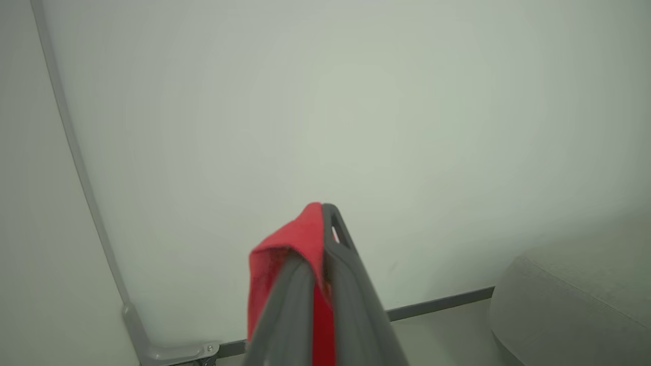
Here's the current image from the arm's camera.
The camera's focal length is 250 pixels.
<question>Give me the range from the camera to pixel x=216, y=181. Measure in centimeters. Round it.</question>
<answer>Depth: 65 centimeters.</answer>
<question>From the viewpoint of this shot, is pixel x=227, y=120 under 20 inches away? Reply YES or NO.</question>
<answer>NO</answer>
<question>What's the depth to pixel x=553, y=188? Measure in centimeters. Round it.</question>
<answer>83 centimeters or so.</answer>
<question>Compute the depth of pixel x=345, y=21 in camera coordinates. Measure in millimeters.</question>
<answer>Roughly 591 millimeters from the viewpoint.</answer>
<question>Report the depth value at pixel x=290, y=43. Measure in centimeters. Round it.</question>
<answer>I'd say 59 centimeters.</answer>
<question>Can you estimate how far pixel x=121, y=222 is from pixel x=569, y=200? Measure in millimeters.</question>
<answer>That's roughly 1433 millimeters.</answer>
